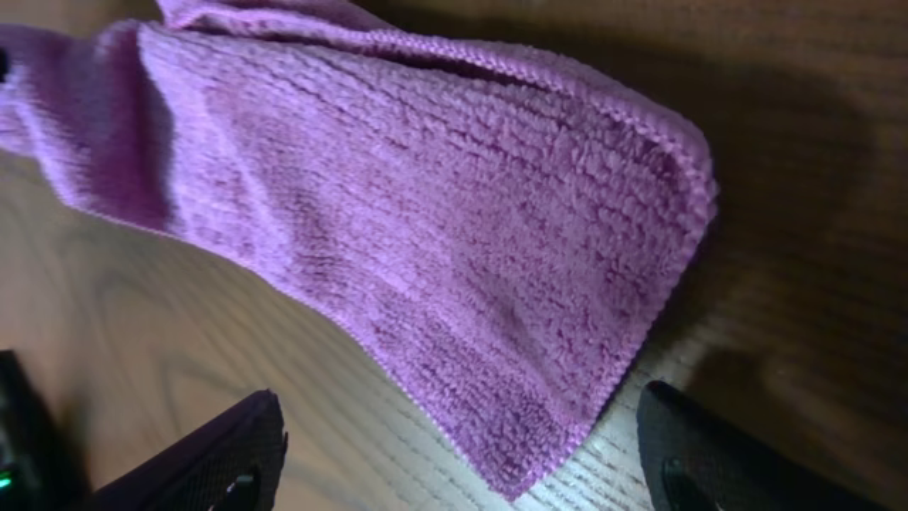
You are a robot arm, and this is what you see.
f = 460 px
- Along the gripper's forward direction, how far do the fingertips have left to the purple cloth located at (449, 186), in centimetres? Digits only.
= 2.9
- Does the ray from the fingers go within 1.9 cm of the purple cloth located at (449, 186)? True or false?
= false
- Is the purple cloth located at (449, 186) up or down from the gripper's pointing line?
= up
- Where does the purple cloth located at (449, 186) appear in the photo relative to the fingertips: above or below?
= above
